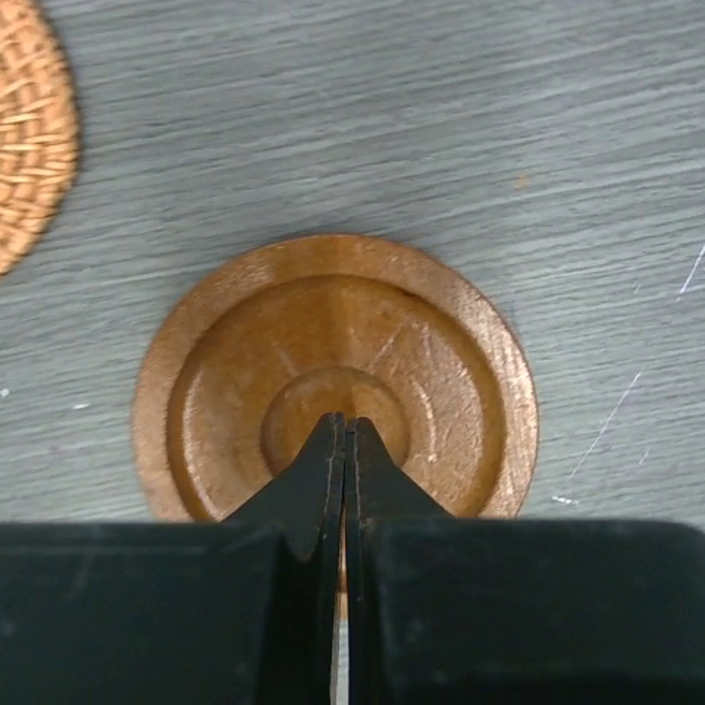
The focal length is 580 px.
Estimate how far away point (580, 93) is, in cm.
14.7
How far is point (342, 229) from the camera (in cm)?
15.3
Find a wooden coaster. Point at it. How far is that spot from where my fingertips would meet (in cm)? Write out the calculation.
Where the fingertips would meet: pixel (344, 428), depth: about 14.9 cm
Wooden coaster: pixel (350, 323), depth: about 15.0 cm
Ahead = object depth - fingertip depth = 15.0 - 14.9 = 0.1 cm
Right of the fingertips: about 0.1 cm
Down from the fingertips: about -2.7 cm
Distance = sqrt(ahead^2 + right^2 + down^2) = sqrt(0.1^2 + 0.1^2 + (-2.7)^2) = 2.7 cm
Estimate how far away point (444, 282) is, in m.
0.146
